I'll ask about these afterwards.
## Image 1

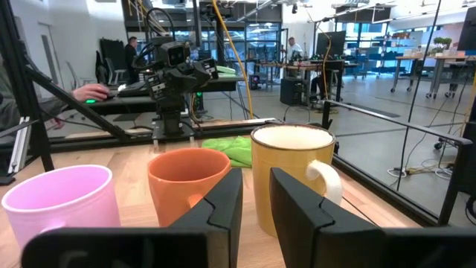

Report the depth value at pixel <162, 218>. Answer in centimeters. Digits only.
24.6
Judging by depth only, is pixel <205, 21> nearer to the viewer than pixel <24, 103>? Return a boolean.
false
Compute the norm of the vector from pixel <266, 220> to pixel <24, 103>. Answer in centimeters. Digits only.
72.6
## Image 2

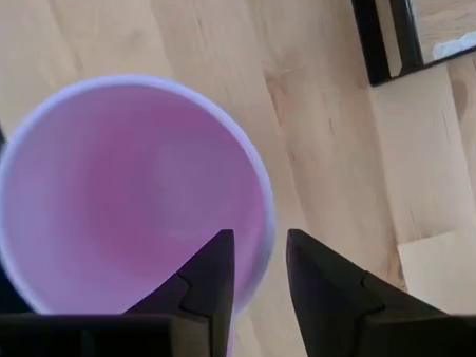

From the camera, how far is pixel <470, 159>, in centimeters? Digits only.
18.7
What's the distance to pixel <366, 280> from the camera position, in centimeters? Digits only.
7.1
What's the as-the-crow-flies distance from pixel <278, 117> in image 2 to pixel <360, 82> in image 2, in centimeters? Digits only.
4.8
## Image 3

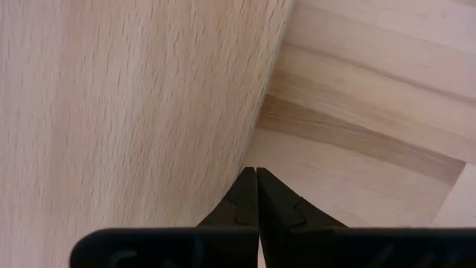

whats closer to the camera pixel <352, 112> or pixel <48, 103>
pixel <48, 103>
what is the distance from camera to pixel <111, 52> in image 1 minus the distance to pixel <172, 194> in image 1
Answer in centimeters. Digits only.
488.8
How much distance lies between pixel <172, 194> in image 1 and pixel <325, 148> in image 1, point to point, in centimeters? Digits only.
16.4
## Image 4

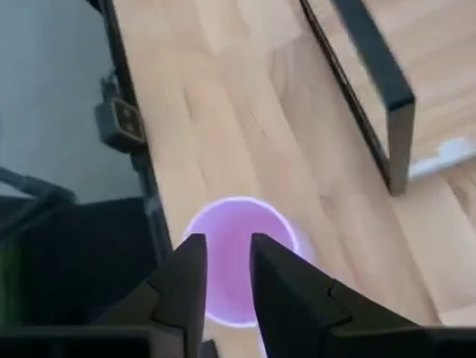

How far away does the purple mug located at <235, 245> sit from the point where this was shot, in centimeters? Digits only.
32.9
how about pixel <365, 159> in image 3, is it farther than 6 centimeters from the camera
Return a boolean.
true
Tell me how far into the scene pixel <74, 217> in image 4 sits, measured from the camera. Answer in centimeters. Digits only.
67.9
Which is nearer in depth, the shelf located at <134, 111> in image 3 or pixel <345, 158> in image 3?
shelf located at <134, 111> in image 3
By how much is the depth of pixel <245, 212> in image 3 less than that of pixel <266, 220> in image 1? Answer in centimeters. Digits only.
22.7
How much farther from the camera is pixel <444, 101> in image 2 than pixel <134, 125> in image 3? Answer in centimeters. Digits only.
8.6
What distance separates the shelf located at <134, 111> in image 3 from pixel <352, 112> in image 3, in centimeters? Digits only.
10.4
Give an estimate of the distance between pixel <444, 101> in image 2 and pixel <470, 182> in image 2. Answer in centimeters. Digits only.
4.8
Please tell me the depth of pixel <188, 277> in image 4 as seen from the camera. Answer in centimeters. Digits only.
7.6
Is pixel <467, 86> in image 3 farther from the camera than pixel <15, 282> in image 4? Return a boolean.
false
